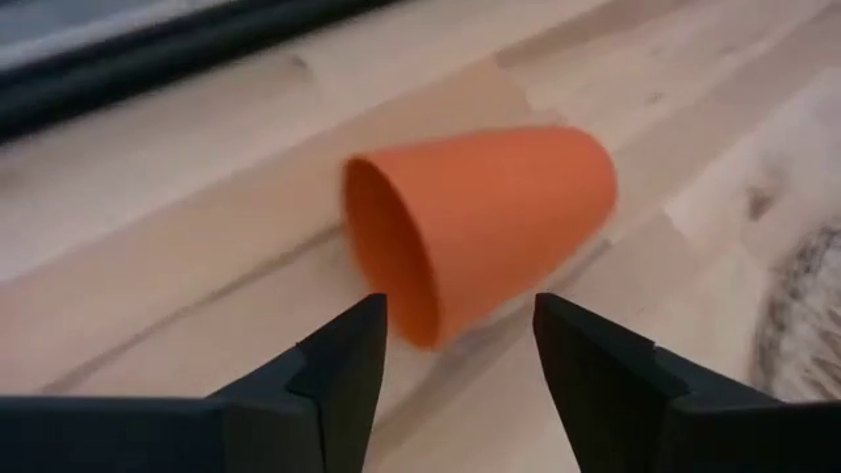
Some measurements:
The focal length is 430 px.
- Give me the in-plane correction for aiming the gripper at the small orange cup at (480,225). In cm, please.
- right by 1.0 cm, up by 0.8 cm
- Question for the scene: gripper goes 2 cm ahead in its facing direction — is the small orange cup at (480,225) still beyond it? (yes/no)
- yes
